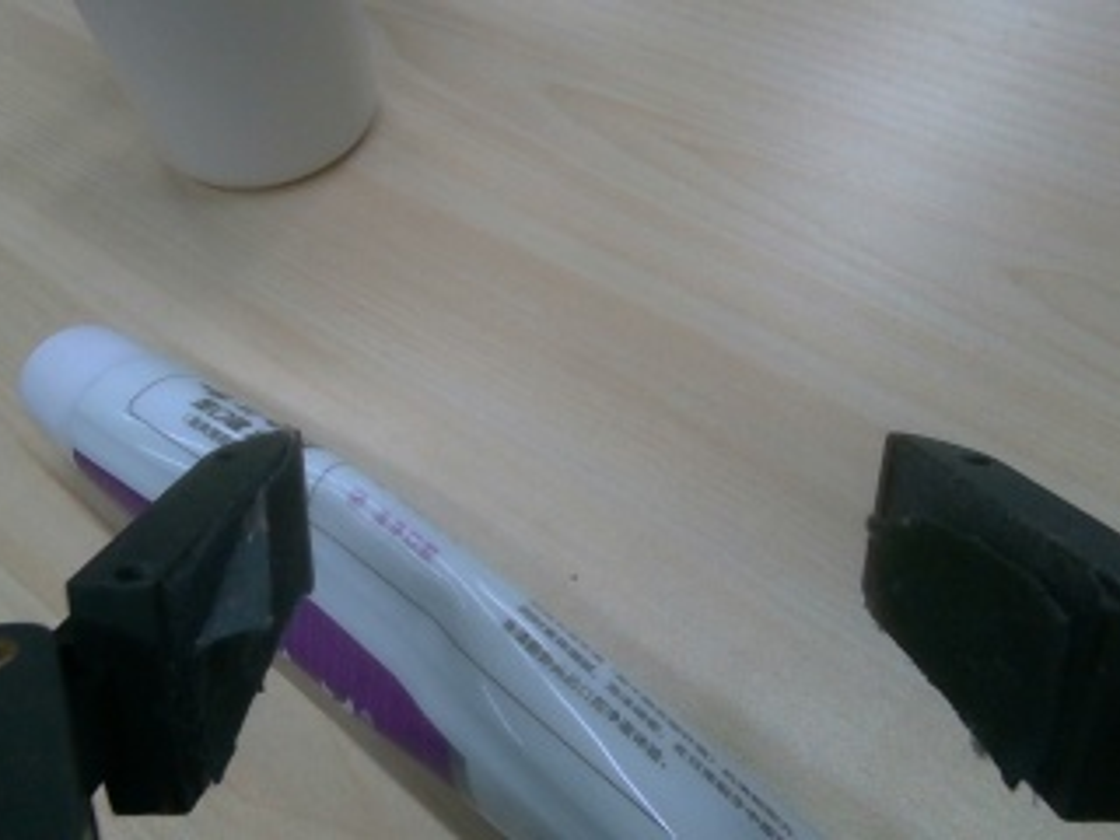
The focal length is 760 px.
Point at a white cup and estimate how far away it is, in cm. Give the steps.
Location: (243, 71)
Opposite edges: (127, 94), (376, 94)
Span in the image = 376 - 127 = 249 px
True span ~ 6.8 cm
Distance from the camera = focal length * true span / span in the image = 760 * 6.8 / 249 = 20.8 cm
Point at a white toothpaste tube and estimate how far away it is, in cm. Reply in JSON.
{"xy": [432, 649], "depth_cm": 12.0}
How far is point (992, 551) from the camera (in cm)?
7.3
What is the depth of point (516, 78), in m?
0.25
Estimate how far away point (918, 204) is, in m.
0.21
